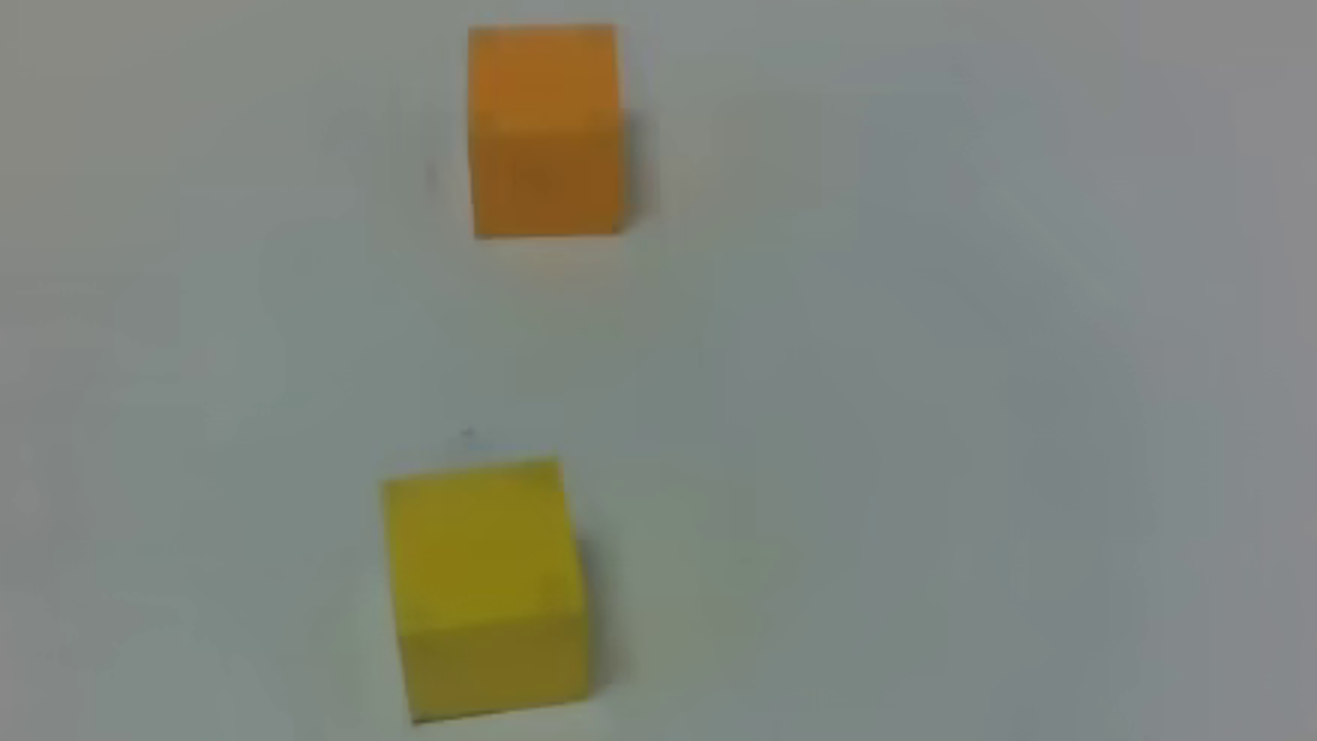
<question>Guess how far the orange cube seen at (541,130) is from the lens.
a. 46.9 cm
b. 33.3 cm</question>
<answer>a. 46.9 cm</answer>
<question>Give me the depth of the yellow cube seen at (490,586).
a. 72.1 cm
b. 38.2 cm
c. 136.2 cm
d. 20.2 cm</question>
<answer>b. 38.2 cm</answer>
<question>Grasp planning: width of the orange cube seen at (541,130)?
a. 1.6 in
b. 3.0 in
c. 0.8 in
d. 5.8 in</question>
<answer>a. 1.6 in</answer>
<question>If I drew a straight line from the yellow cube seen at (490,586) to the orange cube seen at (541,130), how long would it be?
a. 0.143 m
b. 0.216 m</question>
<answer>a. 0.143 m</answer>
